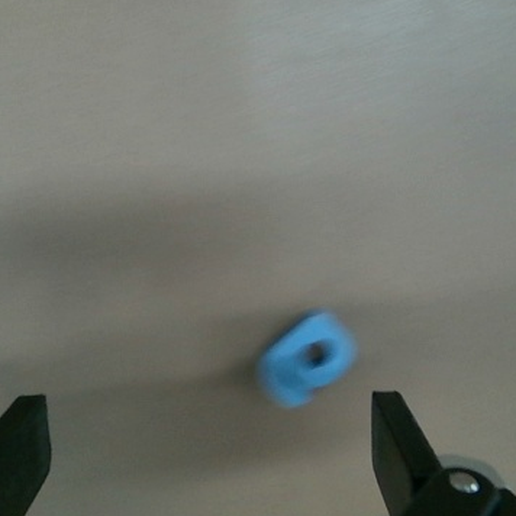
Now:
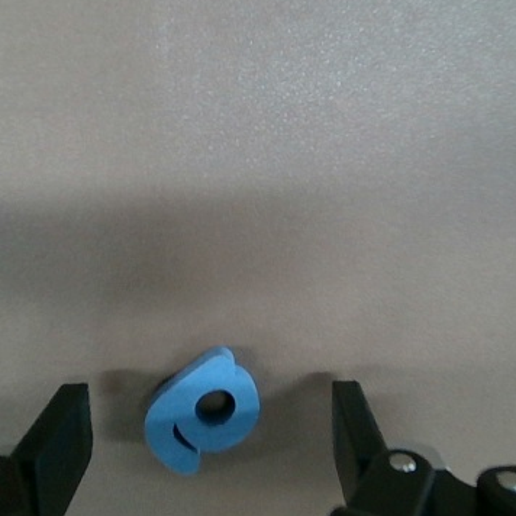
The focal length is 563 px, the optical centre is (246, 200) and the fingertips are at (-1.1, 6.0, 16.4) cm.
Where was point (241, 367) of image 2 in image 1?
[340, 320]
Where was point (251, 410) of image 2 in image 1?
[352, 351]
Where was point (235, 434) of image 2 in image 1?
[339, 369]
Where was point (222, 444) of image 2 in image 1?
[329, 378]
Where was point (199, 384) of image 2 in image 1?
[301, 338]
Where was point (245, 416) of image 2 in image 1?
[347, 355]
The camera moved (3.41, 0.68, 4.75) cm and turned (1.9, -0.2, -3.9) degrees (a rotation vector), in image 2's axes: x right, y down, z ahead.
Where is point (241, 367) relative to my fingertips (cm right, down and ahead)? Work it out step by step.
Match in image 1: (340, 320)
Lens distortion: small
Without the rotation = (340, 320) rotated by (-1.9, 0.2, 3.9) degrees = (334, 346)
Parallax in x = 334 - 241 = 93 px
Pixels from centre = 334 - 246 = 88 px
Depth = (focal length * move right - pixels from centre * move ahead) / parallax = (563 * 3.41 - 88 * 4.75) / 93 = (1919.83 - 418) / 93 = 1501.83 / 93 = 16.1 cm
Right of the camera = (x - centre x) * depth / focal length = (241 - 246) * 16.1 / 563 = -0.1 cm
Down from the camera = (y - centre y) * depth / focal length = (367 - 200) * 16.1 / 563 = 4.8 cm
Offset = (right, down, depth) - fingertips = (-0.1, 4.8, 16.1) - (-1.1, 6.0, 16.4) = (1.0, -1.2, -0.3) cm
Between the fingers? maybe
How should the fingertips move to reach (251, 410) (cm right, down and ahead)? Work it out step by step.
Match in image 1: (352, 351)
Lens distortion: small
Without the rotation = (352, 351) rotated by (-1.9, 0.2, 3.9) degrees = (344, 378)
Parallax in x = 344 - 251 = 93 px
Pixels from centre = 344 - 246 = 98 px
Depth = (focal length * move right - pixels from centre * move ahead) / parallax = (563 * 3.41 - 98 * 4.75) / 93 = (1919.83 - 465.5) / 93 = 1454.33 / 93 = 15.6 cm
Right of the camera = (x - centre x) * depth / focal length = (251 - 246) * 15.6 / 563 = 0.1 cm
Down from the camera = (y - centre y) * depth / focal length = (410 - 200) * 15.6 / 563 = 5.8 cm
Offset = (right, down, depth) - fingertips = (0.1, 5.8, 15.6) - (-1.1, 6.0, 16.4) = (1.2, -0.2, -0.8) cm
Between the fingers? yes
